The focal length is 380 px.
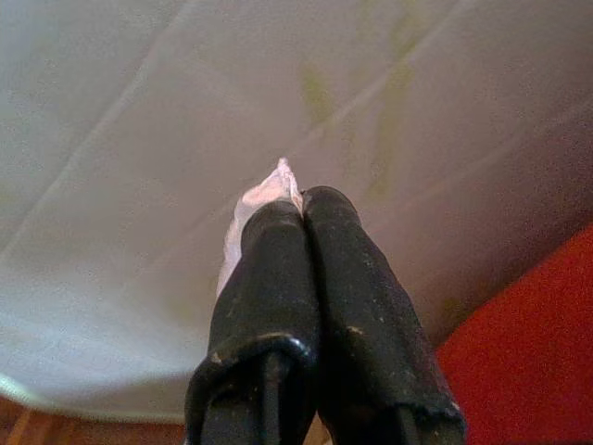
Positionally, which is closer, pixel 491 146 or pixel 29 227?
pixel 491 146

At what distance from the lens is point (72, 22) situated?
186 millimetres

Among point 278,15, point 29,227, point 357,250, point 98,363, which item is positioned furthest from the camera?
point 98,363

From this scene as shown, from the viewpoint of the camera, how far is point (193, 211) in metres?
0.286

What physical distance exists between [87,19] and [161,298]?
266 mm

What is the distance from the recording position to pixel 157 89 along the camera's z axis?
213 mm

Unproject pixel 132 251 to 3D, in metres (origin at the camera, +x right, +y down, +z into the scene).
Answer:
(-0.139, 0.028, 0.323)

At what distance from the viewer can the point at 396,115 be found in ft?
0.751

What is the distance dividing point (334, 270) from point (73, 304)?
16.16 inches

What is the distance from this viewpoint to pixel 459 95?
0.220 metres

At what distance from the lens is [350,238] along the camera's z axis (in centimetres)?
7.0

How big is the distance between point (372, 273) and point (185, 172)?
0.218 metres

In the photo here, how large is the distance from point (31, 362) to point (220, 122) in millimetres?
487

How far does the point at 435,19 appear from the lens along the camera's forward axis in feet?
0.623

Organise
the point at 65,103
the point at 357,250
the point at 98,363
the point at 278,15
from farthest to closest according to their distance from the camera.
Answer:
the point at 98,363, the point at 65,103, the point at 278,15, the point at 357,250

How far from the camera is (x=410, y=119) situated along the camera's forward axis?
231mm

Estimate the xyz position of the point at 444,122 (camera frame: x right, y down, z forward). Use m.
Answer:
(0.096, -0.061, 0.233)

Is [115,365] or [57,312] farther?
[115,365]

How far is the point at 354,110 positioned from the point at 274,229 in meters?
0.174

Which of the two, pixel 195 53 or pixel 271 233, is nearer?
pixel 271 233

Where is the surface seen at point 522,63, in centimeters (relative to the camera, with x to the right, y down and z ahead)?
(13.0, -8.8, 20.7)

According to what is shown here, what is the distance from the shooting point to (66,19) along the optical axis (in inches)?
7.31

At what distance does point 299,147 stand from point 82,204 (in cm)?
17.1
